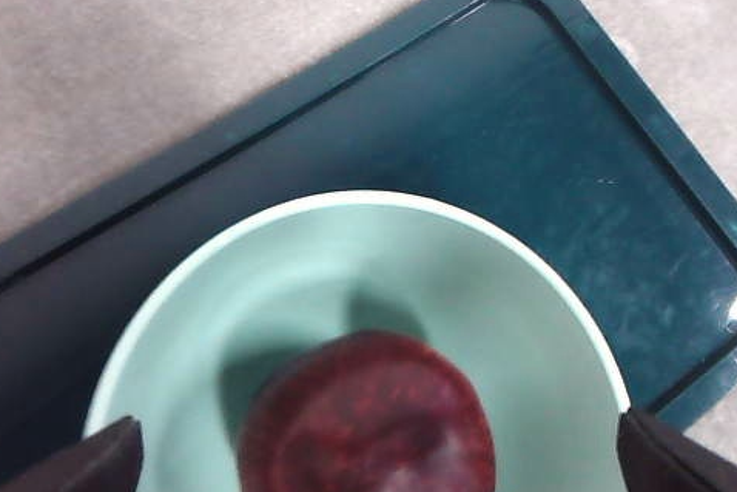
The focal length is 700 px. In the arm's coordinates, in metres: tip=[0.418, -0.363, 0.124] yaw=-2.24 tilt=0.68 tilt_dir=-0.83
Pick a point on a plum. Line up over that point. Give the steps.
Plum: at (367, 468)
Spot straight below the gripper: (369, 443)
Gap right in the image ~ 0.000 m
Gap up in the image ~ -0.005 m
Image right, in the arm's axes = (cos(yaw), sin(yaw)) = (cos(-2.24), sin(-2.24)) = (-0.620, -0.784)
Image up, in the arm's axes = (-sin(yaw), cos(yaw)) = (0.784, -0.620)
Move = gap right * image right + gap up * image up = 0.000 * (-0.620, -0.784) + (-0.005) * (0.784, -0.620) = (-0.004, 0.003) m
Target = tip + move = (0.418, -0.363) + (-0.004, 0.003) = (0.414, -0.360) m
Length of the move = sqrt((-0.004)**2 + 0.003**2) = 0.005 m
Lined up to begin with (within 0.02 m)? 0.005 < 0.02, so yes
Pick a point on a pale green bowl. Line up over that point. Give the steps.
Pale green bowl: at (526, 340)
Spot straight below the gripper: (369, 443)
Gap right in the image ~ 0.042 m
Gap up in the image ~ 0.027 m
Image right, in the arm's axes = (cos(yaw), sin(yaw)) = (cos(-2.24), sin(-2.24)) = (-0.620, -0.784)
Image up, in the arm's axes = (-sin(yaw), cos(yaw)) = (0.784, -0.620)
Move = gap right * image right + gap up * image up = 0.042 * (-0.620, -0.784) + 0.027 * (0.784, -0.620) = (-0.005, -0.050) m
Target = tip + move = (0.418, -0.363) + (-0.005, -0.050) = (0.413, -0.413) m
Length of the move = sqrt((-0.005)**2 + (-0.050)**2) = 0.050 m
Lined up to begin with (within 0.02 m)? 0.050 >= 0.02, so no
